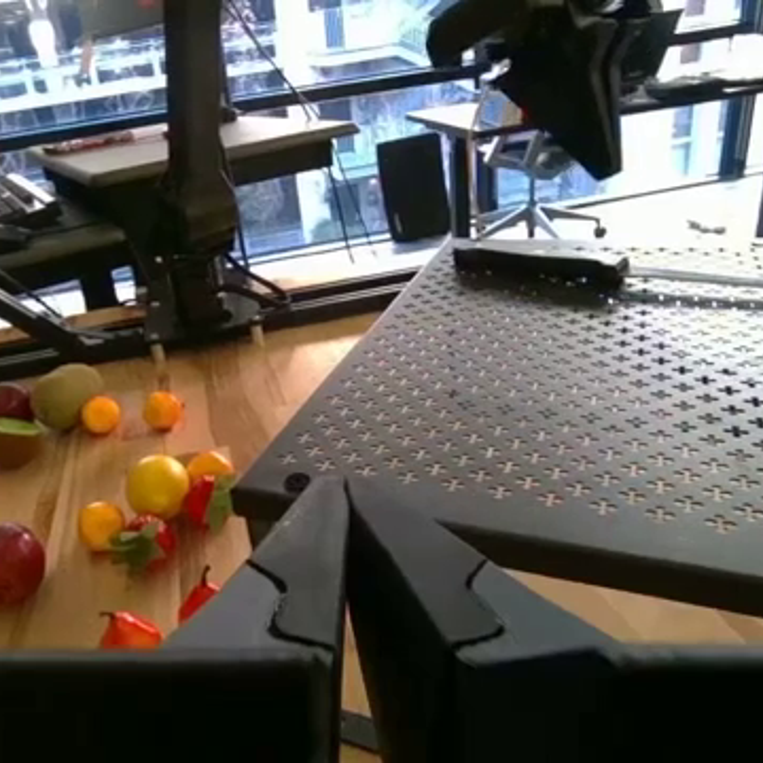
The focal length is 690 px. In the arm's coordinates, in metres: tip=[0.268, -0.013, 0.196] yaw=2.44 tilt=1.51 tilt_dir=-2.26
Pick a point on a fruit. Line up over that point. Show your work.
Fruit: at (3, 554)
Going straight down, the gripper lands: below the picture
Offset right in the picture ≈ -0.206 m
Offset up in the picture ≈ 0.229 m
Picture right, in the arm's axes = (cos(yaw), sin(yaw)) = (cos(2.44), sin(2.44)) = (-0.764, 0.645)
Picture up, in the arm's axes = (-sin(yaw), cos(yaw)) = (-0.645, -0.764)
Move = offset right × picture right + offset up × picture up = -0.206 × (-0.764, 0.645) + 0.229 × (-0.645, -0.764) = (0.010, -0.308) m
Goal = tip + move = (0.268, -0.013) + (0.010, -0.308) = (0.278, -0.321) m
Length of the move = √(0.010² + (-0.308)²) = 0.308 m
Lined up before the move (within 0.02 m)? 0.308 ≥ 0.02, so no
